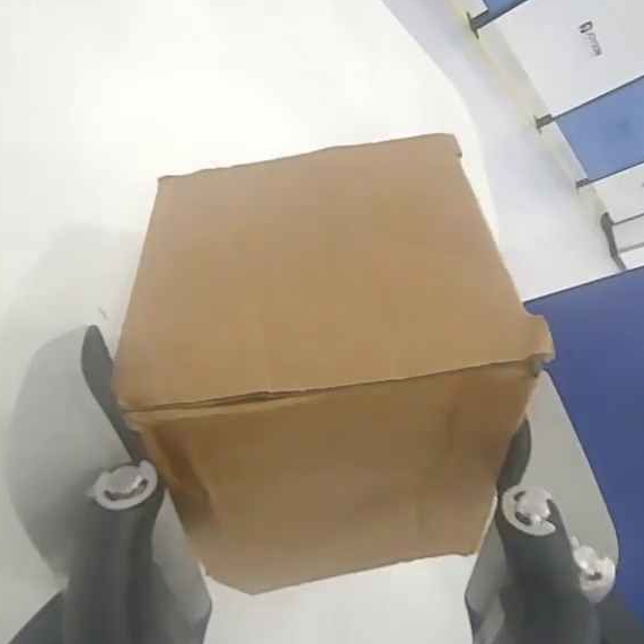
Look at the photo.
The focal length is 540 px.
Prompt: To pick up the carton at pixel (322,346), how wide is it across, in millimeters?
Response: My estimate is 75 mm.

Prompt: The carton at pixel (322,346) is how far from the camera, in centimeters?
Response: About 10 cm from the camera.

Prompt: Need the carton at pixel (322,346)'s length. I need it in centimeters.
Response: 11 cm or so.

